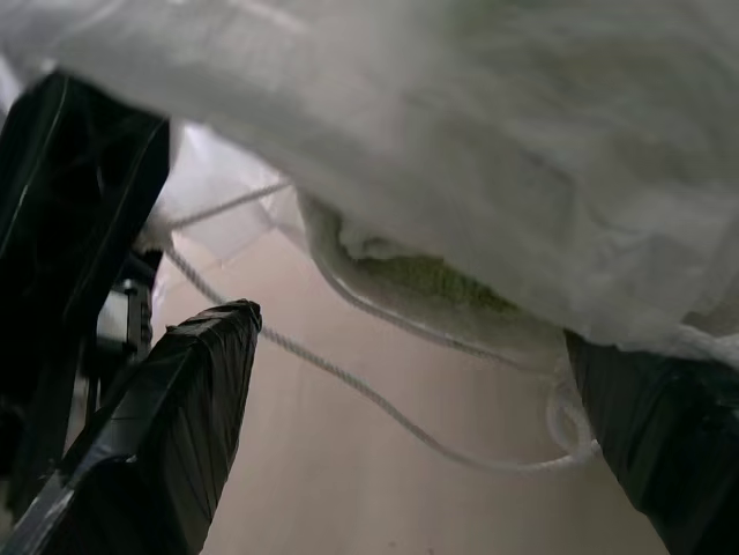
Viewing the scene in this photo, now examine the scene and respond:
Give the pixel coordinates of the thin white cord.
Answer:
[381,405]

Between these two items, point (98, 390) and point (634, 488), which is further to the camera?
point (98, 390)

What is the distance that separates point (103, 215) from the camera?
3.16 inches

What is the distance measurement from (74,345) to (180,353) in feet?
0.106

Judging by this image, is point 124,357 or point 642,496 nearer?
point 642,496

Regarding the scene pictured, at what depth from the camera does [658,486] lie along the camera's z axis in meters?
0.066

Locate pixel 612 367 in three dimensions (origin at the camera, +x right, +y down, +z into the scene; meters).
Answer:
(0.041, 0.015, 0.074)

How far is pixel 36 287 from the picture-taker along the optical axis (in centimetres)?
7.9

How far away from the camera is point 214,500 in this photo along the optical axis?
2.90 inches

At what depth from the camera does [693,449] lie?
0.060m

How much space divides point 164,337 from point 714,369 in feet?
0.272

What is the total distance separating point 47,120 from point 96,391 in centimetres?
5.6

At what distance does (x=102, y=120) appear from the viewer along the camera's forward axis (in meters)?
0.076

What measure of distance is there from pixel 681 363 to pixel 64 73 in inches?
4.11

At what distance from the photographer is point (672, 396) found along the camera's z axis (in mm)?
63

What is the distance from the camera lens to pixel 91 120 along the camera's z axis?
0.075 metres

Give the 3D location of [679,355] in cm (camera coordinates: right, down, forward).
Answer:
(4.7, 1.1, 6.6)
